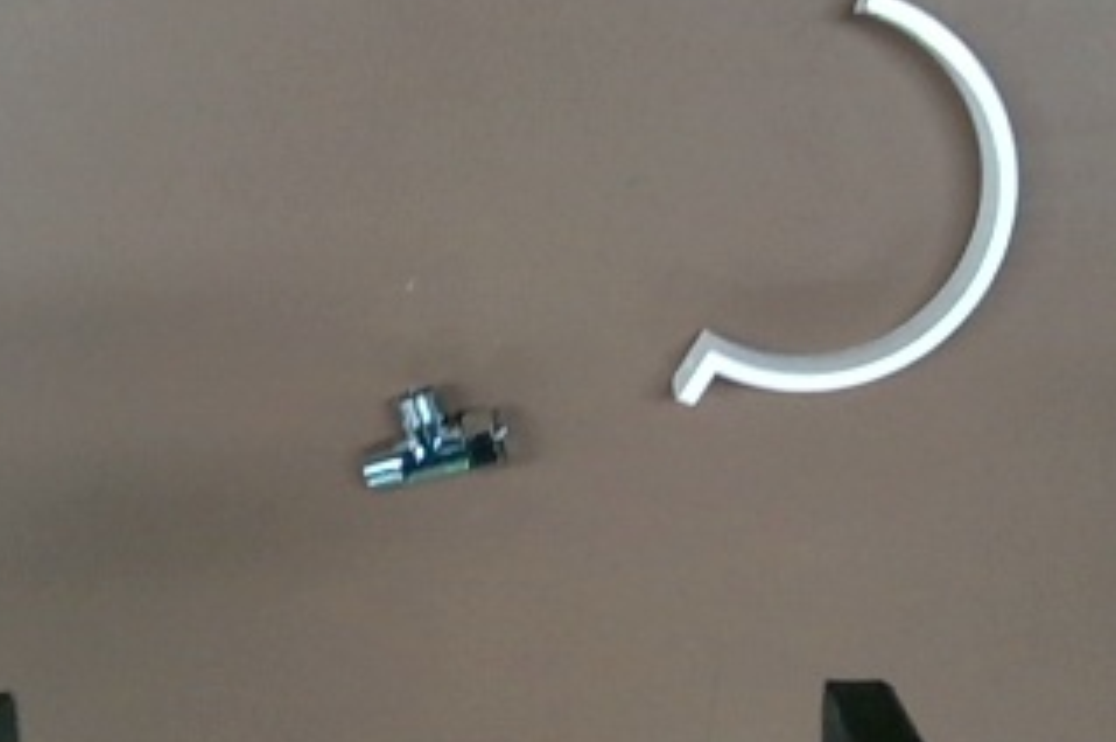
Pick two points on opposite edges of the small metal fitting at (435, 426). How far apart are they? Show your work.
True size ~ 3.5 cm
Endpoints: (435, 390), (435, 477)
Size in the image = 477 - 390 = 87 px
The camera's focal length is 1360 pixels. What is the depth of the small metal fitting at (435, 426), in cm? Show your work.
Distance = focal length * true size / size in the image = 1360 * 3.5 / 87 = 54.7 cm
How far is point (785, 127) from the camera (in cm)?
53.9
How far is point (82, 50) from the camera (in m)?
0.549
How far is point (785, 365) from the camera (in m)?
0.538
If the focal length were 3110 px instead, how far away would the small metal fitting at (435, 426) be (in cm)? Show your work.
Distance = focal length * true size / size in the image = 3110 * 3.5 / 87 = 125.1 cm
